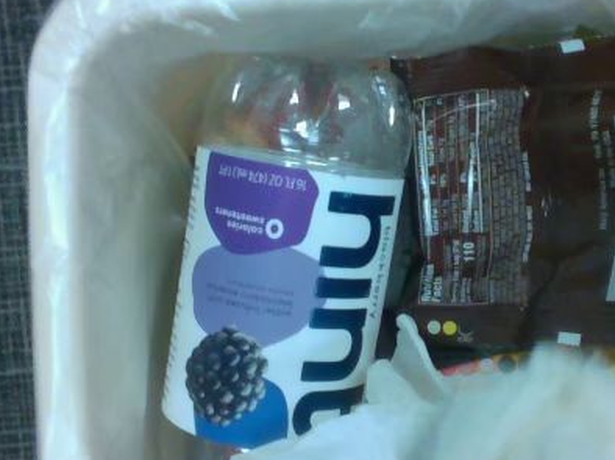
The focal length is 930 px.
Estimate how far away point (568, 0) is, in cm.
27.7
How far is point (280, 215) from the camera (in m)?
0.307
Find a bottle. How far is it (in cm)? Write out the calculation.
Location: (303, 153)
Edges: (181, 271), (383, 303)
Apparent size = √((383 − 181)² + (303 − 271)²) = 205 px
Real size ≈ 7.0 cm
Distance from the camera = focal length × real size / apparent size = 930 × 7.0 / 205 = 31.8 cm
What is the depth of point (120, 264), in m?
0.318
